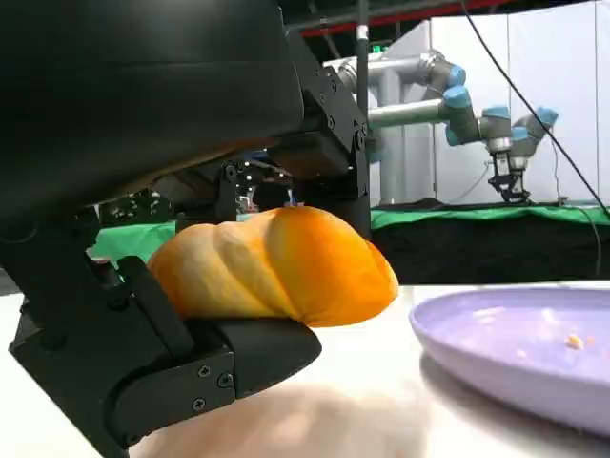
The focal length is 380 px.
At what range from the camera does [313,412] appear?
16.0cm

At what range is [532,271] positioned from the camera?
2.388 ft

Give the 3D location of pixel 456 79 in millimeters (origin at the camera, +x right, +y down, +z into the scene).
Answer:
(605, -627, 1548)

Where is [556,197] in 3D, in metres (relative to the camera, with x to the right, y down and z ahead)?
(1.173, -0.155, 1.775)

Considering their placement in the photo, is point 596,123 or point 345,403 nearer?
point 345,403

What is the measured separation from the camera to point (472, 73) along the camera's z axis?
74.91 inches

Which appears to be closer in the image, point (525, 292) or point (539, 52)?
point (525, 292)

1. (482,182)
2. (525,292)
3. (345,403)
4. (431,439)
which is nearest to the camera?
(431,439)

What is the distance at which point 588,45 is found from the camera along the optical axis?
70.82 inches

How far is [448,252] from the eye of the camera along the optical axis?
0.785 m

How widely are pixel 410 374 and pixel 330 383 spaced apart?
0.043 m

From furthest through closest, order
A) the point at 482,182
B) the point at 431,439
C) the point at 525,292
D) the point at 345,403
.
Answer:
the point at 482,182 > the point at 525,292 > the point at 345,403 > the point at 431,439

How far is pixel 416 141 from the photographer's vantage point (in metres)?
1.844

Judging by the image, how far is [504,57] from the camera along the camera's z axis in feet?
6.161

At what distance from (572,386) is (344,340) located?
157 mm

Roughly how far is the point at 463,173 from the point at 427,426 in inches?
71.81

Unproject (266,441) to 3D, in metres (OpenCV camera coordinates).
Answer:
(-0.016, 0.079, 0.139)

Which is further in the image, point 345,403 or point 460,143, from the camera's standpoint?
point 460,143

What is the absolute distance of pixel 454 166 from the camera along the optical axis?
1.807 meters

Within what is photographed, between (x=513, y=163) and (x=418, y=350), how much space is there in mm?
1152

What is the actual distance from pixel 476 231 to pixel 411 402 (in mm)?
672

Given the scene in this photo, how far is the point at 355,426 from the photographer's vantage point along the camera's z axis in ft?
0.485

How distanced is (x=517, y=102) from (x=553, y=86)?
0.184 meters
